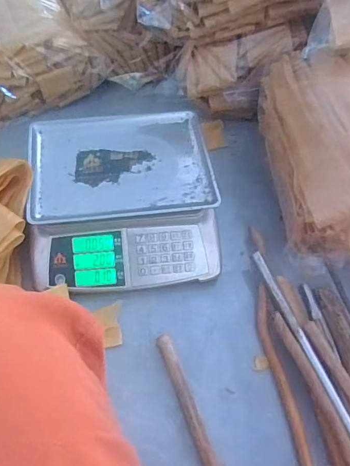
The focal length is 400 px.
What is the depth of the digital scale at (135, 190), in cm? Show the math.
Edges: (26, 203), (220, 203)
True size ≈ 37.3 cm
Size in the image = 220 - 26 = 194 px
Depth = focal length * true size / size in the image = 400 * 37.3 / 194 = 76.9 cm
